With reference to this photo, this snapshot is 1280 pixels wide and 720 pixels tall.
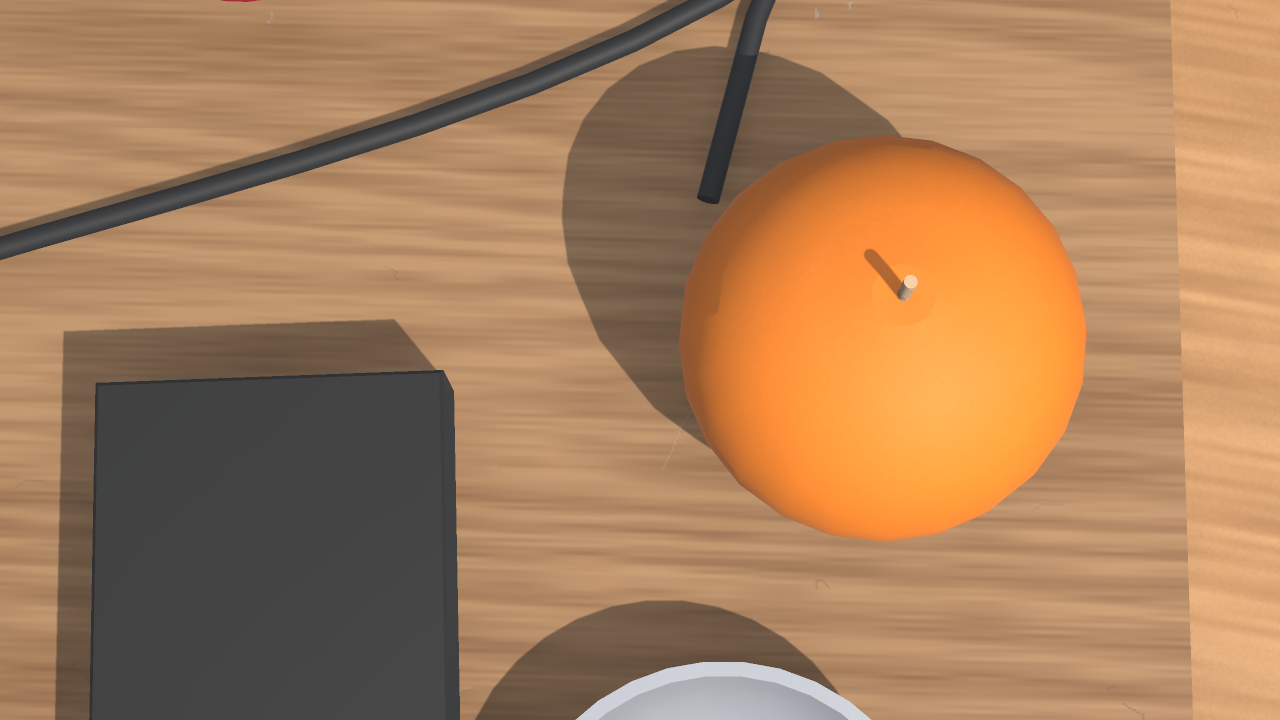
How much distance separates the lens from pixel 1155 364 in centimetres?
44.6

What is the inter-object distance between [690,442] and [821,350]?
0.077 meters

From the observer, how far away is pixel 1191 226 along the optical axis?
1.485 feet

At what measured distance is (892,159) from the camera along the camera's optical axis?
0.387 m

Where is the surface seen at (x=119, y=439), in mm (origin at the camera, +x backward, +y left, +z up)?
(-417, 109, -17)

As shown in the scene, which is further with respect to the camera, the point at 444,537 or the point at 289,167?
the point at 289,167

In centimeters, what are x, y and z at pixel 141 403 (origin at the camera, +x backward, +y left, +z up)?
(-41.9, 10.5, -0.9)

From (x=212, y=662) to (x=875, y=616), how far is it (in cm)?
14.1

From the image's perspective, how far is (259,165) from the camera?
451 mm

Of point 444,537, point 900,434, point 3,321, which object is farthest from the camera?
point 3,321

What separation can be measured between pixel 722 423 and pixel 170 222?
0.145 metres

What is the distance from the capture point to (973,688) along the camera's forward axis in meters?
0.432

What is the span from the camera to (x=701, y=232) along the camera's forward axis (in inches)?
17.81

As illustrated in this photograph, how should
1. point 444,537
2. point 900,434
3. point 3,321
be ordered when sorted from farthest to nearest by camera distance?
1. point 3,321
2. point 444,537
3. point 900,434

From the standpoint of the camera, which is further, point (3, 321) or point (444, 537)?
point (3, 321)

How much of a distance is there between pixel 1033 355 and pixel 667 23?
130 mm

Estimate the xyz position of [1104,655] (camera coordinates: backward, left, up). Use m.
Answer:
(-0.433, -0.101, -0.064)

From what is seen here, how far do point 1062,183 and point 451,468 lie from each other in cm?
15.3

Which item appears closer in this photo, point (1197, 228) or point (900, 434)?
point (900, 434)

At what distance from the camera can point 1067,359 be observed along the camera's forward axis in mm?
385

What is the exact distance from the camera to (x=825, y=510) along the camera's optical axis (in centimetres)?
38.9

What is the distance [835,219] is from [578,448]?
0.309 feet

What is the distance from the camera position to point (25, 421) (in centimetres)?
44.4
